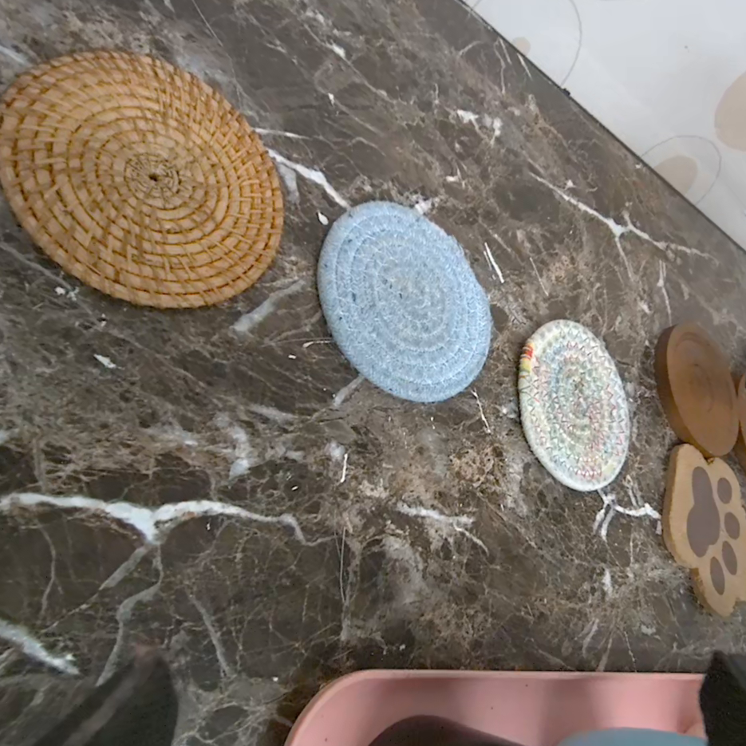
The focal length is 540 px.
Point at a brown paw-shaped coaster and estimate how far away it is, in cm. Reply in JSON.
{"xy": [710, 535], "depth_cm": 41.3}
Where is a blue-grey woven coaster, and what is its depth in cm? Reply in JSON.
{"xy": [401, 296], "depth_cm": 28.4}
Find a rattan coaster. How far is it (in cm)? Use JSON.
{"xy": [136, 170], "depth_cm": 21.7}
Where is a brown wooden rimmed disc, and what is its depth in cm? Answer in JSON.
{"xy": [694, 379], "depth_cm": 44.6}
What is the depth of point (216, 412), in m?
0.219
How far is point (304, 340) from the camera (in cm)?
25.0
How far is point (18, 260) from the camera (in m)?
0.190
